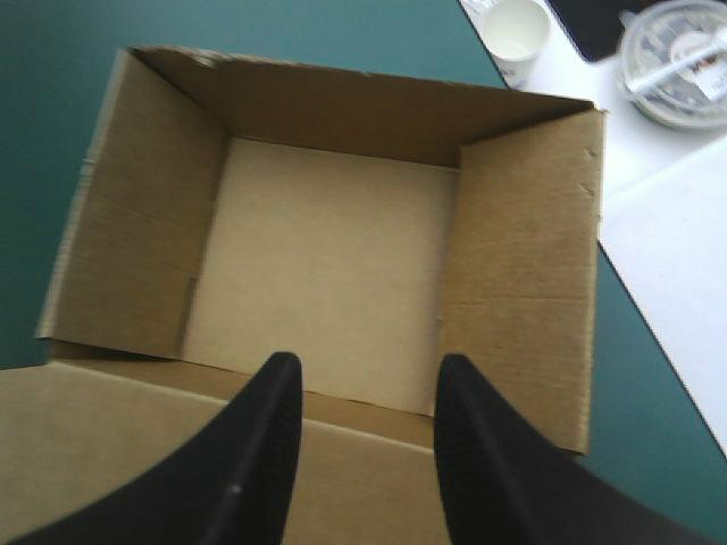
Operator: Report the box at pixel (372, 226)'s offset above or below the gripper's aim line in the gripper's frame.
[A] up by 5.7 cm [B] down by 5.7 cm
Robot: B
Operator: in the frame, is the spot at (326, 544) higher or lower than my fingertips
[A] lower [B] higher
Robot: A
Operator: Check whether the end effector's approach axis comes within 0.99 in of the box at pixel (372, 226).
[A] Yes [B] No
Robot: B
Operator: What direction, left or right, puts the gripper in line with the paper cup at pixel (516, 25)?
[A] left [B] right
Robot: B
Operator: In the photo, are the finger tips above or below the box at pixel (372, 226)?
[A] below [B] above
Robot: A
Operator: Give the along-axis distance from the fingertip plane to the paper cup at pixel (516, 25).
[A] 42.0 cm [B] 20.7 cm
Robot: A
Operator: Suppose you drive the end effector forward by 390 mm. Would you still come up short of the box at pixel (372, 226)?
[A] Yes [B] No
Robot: B
